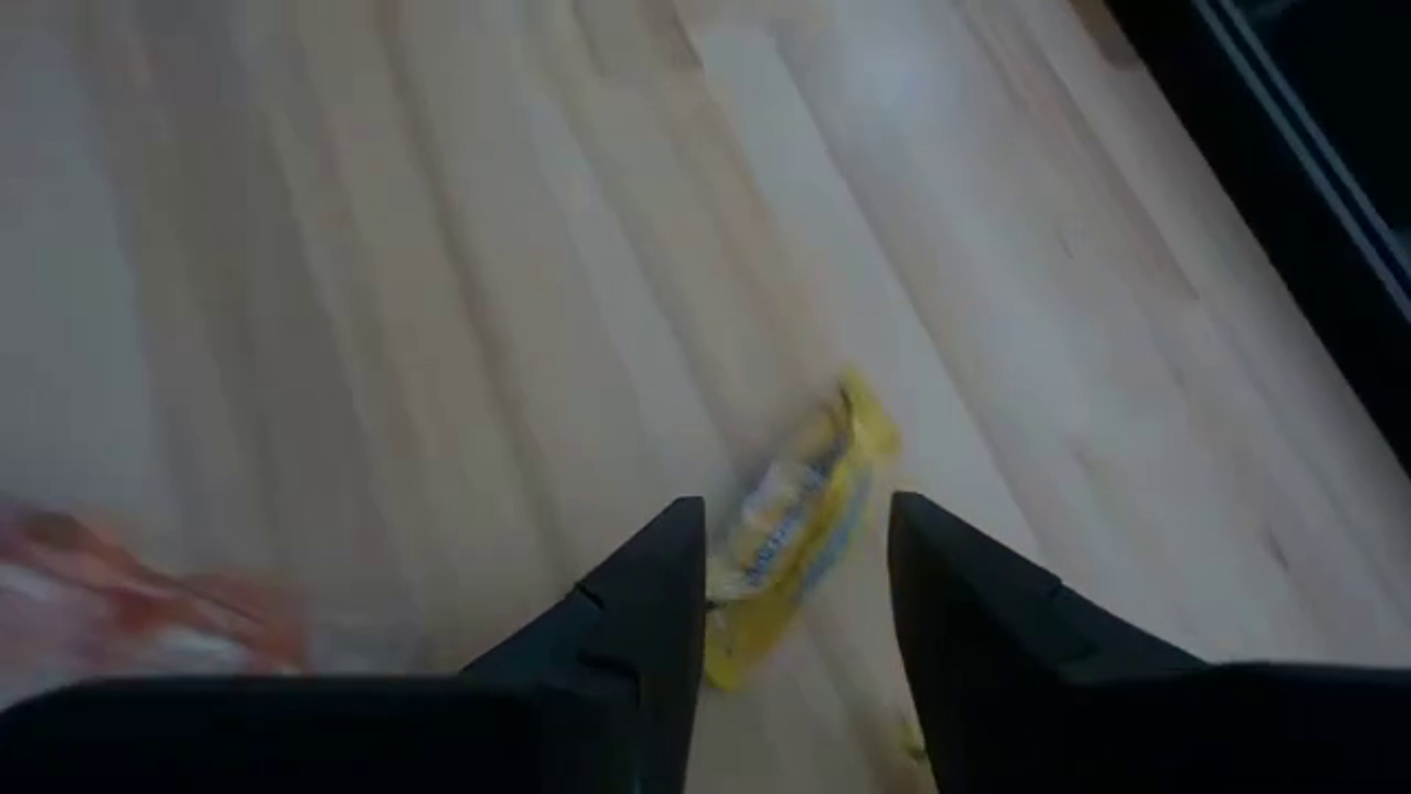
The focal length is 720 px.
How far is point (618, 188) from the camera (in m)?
0.148
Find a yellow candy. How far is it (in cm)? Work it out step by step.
Position in the image: (788, 526)
Opposite edges: (742, 499), (833, 566)
Span in the image = sqrt((833 - 742)**2 + (566 - 499)**2) = 113 px
Physical span ~ 2.1 cm
Depth = focal length * physical span / span in the image = 720 * 2.1 / 113 = 13.4 cm
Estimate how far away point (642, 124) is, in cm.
15.6
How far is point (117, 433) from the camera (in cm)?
10.5
